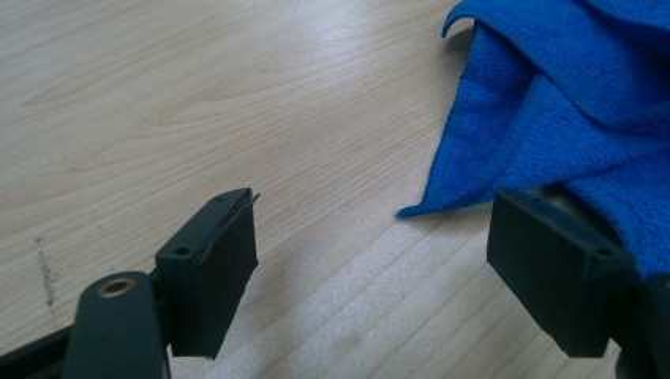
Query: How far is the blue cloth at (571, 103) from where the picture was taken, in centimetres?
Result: Close to 11.7 cm.
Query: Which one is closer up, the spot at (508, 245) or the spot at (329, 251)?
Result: The spot at (508, 245), it seems.
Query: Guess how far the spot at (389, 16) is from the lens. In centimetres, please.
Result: That's 18.6 cm.
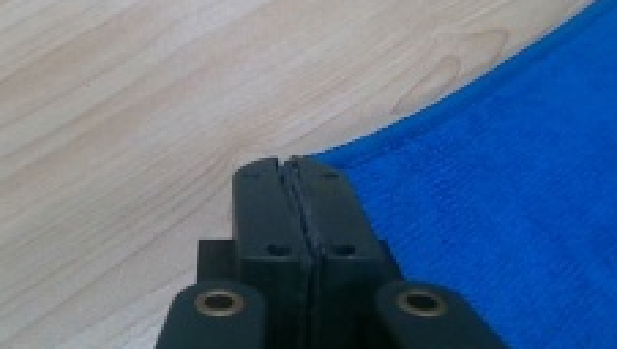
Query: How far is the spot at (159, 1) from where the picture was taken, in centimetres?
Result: Close to 21.6 cm.
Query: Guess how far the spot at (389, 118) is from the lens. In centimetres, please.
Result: That's 20.5 cm.
